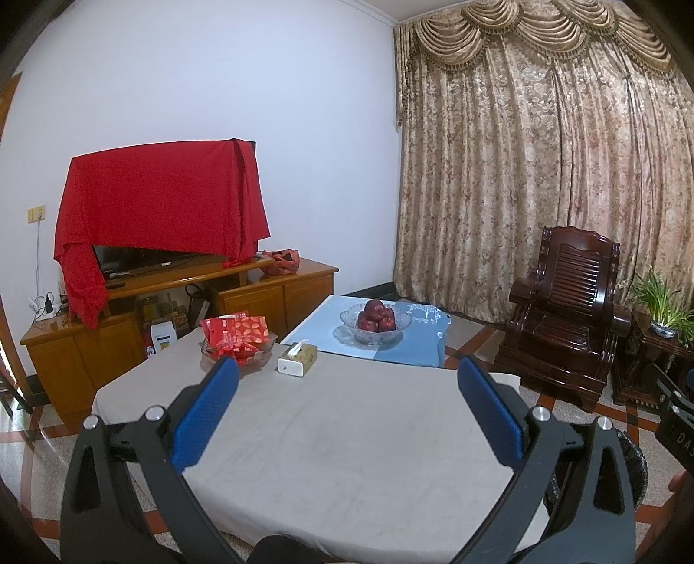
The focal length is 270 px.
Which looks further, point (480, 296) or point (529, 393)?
point (480, 296)

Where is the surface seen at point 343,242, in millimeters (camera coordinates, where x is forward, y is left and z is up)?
(2446, 50, 391)

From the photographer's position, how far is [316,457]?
0.494 m

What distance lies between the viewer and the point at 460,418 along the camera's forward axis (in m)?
0.595

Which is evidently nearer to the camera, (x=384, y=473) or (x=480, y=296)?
(x=384, y=473)

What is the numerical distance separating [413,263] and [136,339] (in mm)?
2611

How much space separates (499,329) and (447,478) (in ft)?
6.908

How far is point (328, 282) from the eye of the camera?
1.822 m

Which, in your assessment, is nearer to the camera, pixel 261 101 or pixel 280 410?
pixel 280 410

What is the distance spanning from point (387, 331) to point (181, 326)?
1.267 m

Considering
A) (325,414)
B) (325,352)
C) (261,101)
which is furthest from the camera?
(261,101)

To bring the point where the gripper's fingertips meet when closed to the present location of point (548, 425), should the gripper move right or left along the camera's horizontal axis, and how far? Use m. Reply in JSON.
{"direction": "right", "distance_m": 0.063}

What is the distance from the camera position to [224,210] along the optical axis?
132.4cm

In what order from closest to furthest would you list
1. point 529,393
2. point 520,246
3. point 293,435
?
point 293,435
point 529,393
point 520,246

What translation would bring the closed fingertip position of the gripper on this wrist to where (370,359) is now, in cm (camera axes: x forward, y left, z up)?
(76.0, -7.4, -22.2)

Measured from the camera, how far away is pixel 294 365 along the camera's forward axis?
0.778m

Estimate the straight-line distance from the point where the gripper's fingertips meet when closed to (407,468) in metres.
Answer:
0.498

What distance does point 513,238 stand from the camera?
80.64 inches

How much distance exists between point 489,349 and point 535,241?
3.268 feet

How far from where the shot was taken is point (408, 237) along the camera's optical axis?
286.0cm

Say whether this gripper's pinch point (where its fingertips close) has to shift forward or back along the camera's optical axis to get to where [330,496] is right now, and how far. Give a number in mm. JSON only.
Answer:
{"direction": "forward", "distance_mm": 264}

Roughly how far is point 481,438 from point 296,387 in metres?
0.531

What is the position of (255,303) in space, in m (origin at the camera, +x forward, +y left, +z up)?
(1.475, 0.543, -0.108)

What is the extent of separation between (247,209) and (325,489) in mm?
1348

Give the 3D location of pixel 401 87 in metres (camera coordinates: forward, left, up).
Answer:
(2.391, -0.600, 2.249)

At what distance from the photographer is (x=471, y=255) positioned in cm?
237.5

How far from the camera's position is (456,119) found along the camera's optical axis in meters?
2.164
